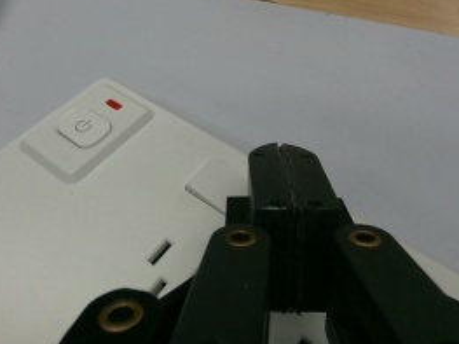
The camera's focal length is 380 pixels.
width across the power button:
1.3 cm
the power button depth estimate:
12.9 cm
the power strip depth from viewpoint:
11.0 cm
